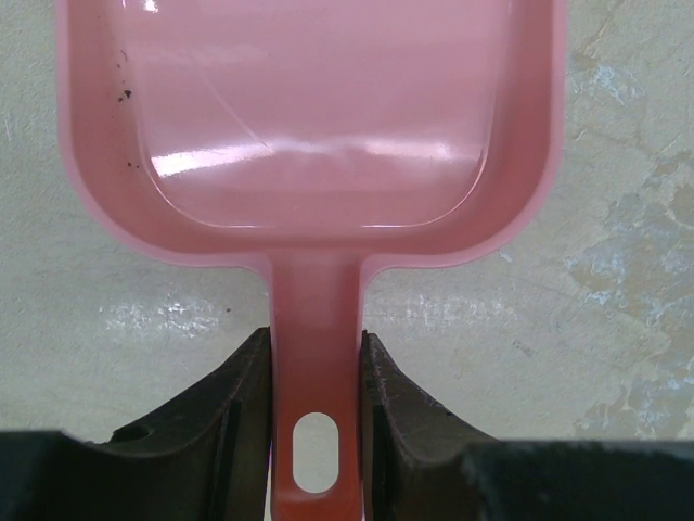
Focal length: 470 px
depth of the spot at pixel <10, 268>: 18.4 centimeters
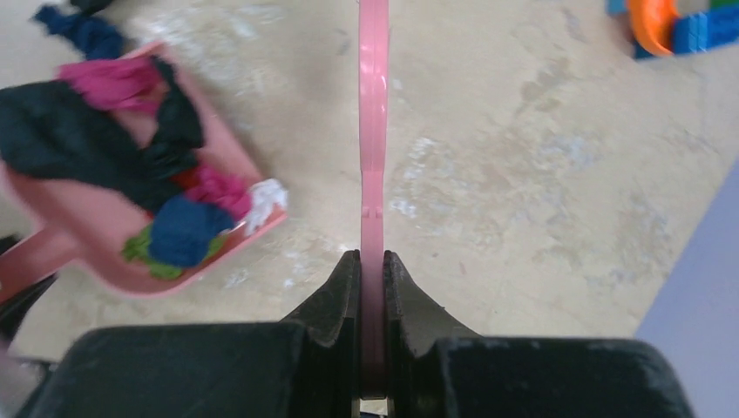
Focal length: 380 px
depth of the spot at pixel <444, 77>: 33.0 centimeters
